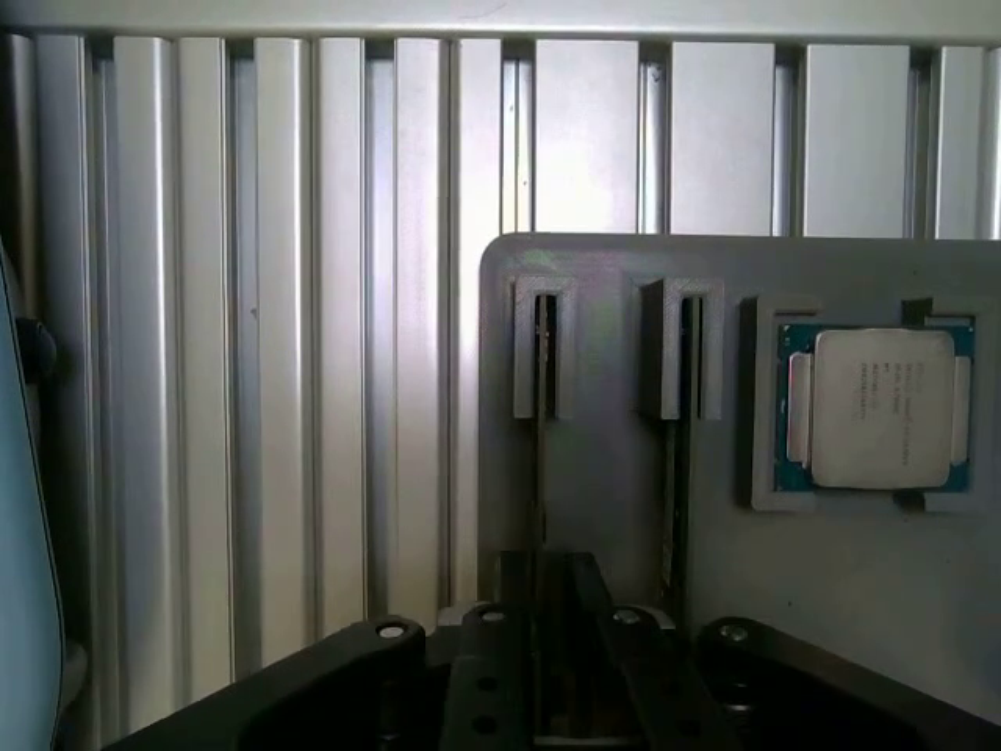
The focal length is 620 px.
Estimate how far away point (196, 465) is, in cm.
18.2
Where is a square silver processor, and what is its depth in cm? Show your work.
Position in the image: (881, 431)
Edges: (880, 489), (884, 329)
Size in pixels = sqrt((884 - 880)**2 + (489 - 329)**2) = 160 px
Actual size ~ 4.2 cm
Distance = focal length * actual size / size in pixels = 620 * 4.2 / 160 = 16.3 cm
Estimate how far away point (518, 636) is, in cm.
10.0
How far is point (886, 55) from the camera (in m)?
0.179
